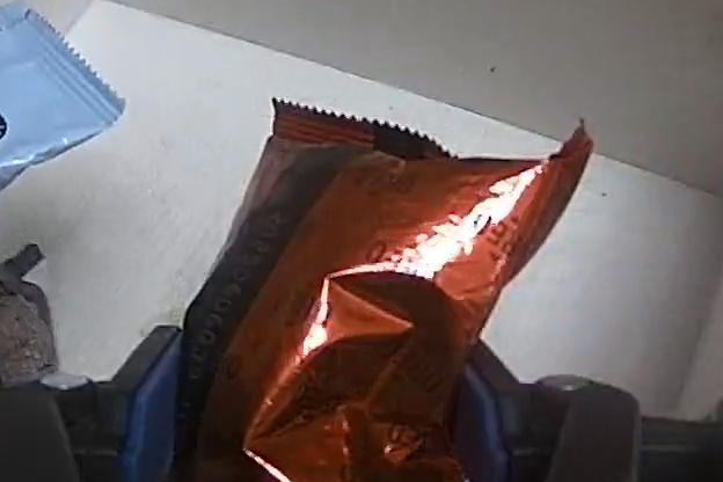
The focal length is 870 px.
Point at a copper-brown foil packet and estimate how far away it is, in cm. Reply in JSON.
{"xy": [369, 256], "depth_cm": 12.3}
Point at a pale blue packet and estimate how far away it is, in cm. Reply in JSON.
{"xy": [8, 100], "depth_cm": 19.5}
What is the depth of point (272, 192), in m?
0.137
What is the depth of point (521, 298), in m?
0.257
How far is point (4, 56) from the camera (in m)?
0.203
